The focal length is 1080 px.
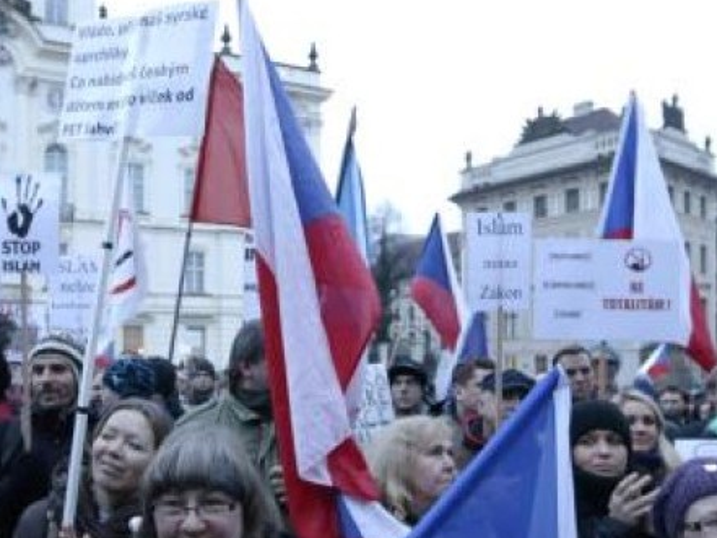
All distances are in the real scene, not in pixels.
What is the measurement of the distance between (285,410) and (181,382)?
11.5m

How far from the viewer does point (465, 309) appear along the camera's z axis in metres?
10.8

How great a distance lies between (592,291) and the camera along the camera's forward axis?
810cm

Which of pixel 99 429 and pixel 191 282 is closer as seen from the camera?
pixel 99 429

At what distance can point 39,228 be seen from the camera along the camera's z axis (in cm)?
799

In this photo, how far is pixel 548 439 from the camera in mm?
3067

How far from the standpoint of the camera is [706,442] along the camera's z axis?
17.7 feet

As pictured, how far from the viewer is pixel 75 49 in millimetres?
5321

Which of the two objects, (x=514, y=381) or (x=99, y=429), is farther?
(x=514, y=381)

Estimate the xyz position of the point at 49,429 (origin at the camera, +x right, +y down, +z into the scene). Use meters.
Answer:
(-1.52, 0.79, 5.21)

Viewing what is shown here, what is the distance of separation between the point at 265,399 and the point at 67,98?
2.07m

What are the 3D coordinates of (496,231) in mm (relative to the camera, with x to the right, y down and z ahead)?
(1159, -316, 9337)

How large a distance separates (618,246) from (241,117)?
361cm

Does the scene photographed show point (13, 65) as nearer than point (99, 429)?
No

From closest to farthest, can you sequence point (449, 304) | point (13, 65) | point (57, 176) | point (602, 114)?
point (57, 176) → point (449, 304) → point (13, 65) → point (602, 114)

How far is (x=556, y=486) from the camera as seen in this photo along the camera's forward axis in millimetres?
3032

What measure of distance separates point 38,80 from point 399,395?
38.5 meters

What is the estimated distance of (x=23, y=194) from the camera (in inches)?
320

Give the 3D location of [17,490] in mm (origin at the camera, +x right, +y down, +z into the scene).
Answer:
(-1553, 1009, 4796)

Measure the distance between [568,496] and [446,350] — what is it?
8.23 metres

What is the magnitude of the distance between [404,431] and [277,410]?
2.24ft

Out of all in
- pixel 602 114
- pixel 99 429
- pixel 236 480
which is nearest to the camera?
pixel 236 480

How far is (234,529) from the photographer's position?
2.82m
